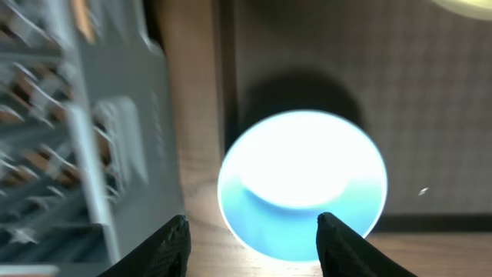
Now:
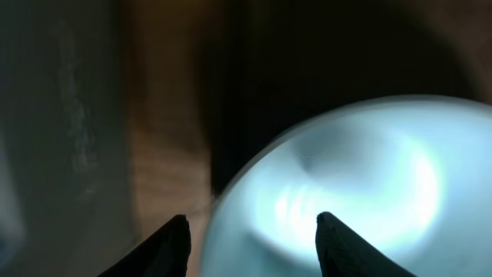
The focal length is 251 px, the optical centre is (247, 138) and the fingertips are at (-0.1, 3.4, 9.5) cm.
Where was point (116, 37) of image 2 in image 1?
[169, 90]
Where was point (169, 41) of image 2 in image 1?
[196, 90]
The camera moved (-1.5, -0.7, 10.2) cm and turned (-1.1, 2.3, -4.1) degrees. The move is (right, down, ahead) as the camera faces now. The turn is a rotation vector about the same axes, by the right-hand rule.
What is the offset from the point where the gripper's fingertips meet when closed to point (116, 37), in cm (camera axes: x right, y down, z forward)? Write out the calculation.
Match in image 1: (169, 90)
Lens distortion: small
Without the rotation = (169, 90) rotated by (1.1, -2.3, 4.1) degrees = (161, 78)
Parallax in x = 161 - 116 = 45 px
Pixels from centre = 161 - 247 = -86 px
Depth = (focal length * move right - pixels from centre * move ahead) / parallax = (251 * (-1.5) - (-86) * 10.2) / 45 = (-376.5 - (-877.2)) / 45 = 500.7 / 45 = 11.1 cm
Right of the camera: about -5.9 cm
Down from the camera: about -4.6 cm
From the fingertips = (right, down, depth) - fingertips = (-5.9, -4.6, 11.1) - (-0.1, 3.4, 9.5) = (-5.8, -8.0, 1.6) cm
Is that point where the fingertips would close? no
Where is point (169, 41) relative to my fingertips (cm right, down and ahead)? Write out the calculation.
Match in image 1: (196, 90)
Lens distortion: small
Without the rotation = (196, 90) rotated by (1.1, -2.3, 4.1) degrees = (189, 81)
Parallax in y = 81 - 41 = 40 px
Pixels from centre = 81 - 138 = -57 px
Depth = (focal length * move down - pixels from centre * move ahead) / parallax = (251 * (-0.7) - (-57) * 10.2) / 40 = (-175.7 - (-581.4)) / 40 = 405.7 / 40 = 10.1 cm
Right of the camera = (x - centre x) * depth / focal length = (169 - 247) * 10.1 / 251 = -3.1 cm
Down from the camera = (y - centre y) * depth / focal length = (41 - 138) * 10.1 / 251 = -3.9 cm
From the fingertips = (right, down, depth) - fingertips = (-3.1, -3.9, 10.1) - (-0.1, 3.4, 9.5) = (-3.0, -7.3, 0.6) cm
Is that point where the fingertips would close? no
